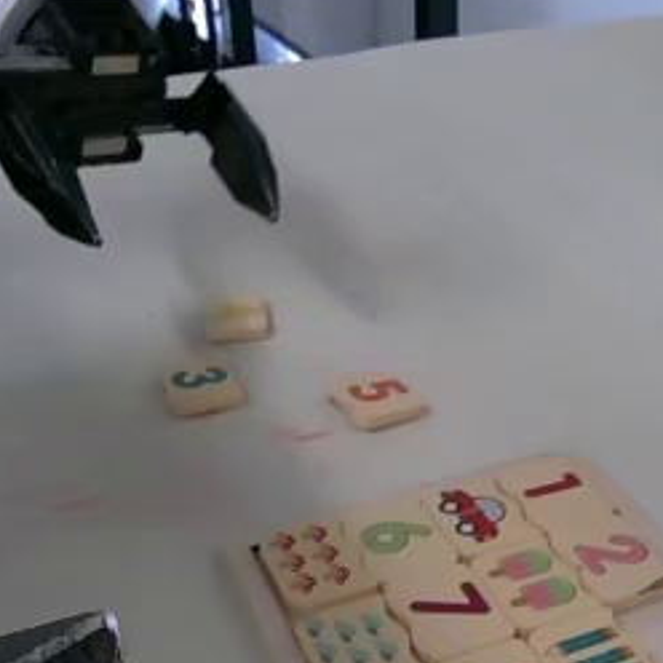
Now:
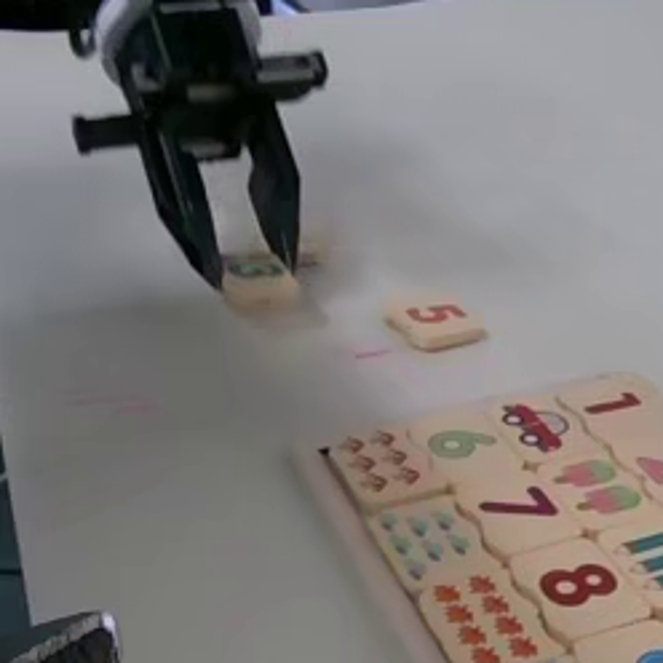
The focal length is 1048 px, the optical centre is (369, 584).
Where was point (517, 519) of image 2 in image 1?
[448, 620]
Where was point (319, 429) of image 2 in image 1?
[252, 524]
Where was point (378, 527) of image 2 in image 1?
[305, 634]
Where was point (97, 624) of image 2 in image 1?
on the gripper
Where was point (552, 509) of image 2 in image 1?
[484, 606]
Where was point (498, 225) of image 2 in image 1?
[446, 289]
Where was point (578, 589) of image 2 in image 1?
out of view
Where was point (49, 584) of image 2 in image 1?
out of view
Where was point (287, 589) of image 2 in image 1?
out of view
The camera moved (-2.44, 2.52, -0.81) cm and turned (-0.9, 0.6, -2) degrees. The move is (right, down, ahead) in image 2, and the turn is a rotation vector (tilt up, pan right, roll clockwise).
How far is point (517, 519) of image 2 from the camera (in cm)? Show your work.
Same point in image 1: (448, 620)
Lens distortion: small
Corrected for the turn = (448, 620) rotated by (0.9, -0.6, 2) degrees = (436, 606)
Parallax in y = 606 − 519 = 87 px
Pixels from centre = 606 − 584 = 22 px
Depth = (focal length × move down − pixels from centre × move ahead) / parallax = (1048 × 2.52 − 22 × (-0.81)) / 87 = (2640.96 − (-17.82)) / 87 = 2658.78 / 87 = 30.6 cm
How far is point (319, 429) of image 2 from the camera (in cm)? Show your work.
Same point in image 1: (252, 524)
Lens distortion: small
Corrected for the turn = (252, 524) rotated by (0.9, -0.6, 2) degrees = (243, 503)
Parallax in x = 243 − 319 = -76 px
Pixels from centre = 243 − 369 = -126 px
Depth = (focal length × move right − pixels from centre × move ahead) / parallax = (1048 × (-2.44) − (-126) × (-0.81)) / (-76) = (-2557.12 − 102.06) / (-76) = -2659.18 / (-76) = 35.0 cm
